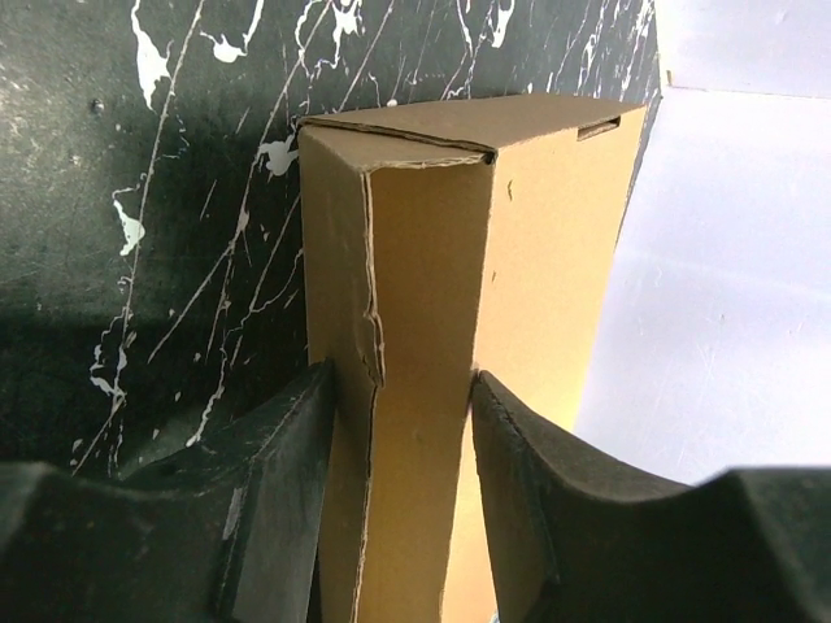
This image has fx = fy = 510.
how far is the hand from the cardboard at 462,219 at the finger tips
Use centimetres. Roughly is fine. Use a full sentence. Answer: The straight-line distance between the gripper tips and the cardboard at 462,219 is 6 centimetres.
